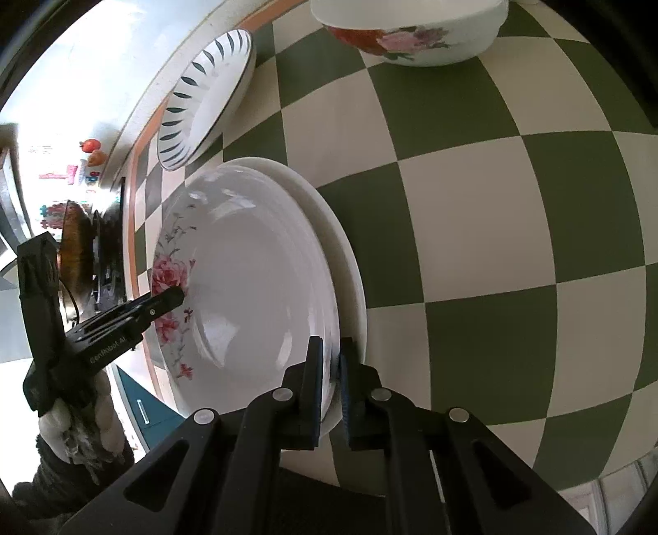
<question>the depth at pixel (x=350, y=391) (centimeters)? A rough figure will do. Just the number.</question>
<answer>8</answer>
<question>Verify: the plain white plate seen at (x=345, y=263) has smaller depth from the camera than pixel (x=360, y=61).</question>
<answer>yes</answer>
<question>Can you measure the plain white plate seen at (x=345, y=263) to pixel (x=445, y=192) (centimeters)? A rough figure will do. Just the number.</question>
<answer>7</answer>
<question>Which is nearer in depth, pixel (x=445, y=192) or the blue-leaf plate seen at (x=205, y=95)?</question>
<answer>pixel (x=445, y=192)</answer>
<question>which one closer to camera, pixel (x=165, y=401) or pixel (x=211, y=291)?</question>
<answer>pixel (x=211, y=291)</answer>
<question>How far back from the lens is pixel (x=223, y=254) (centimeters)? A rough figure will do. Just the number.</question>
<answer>19</answer>
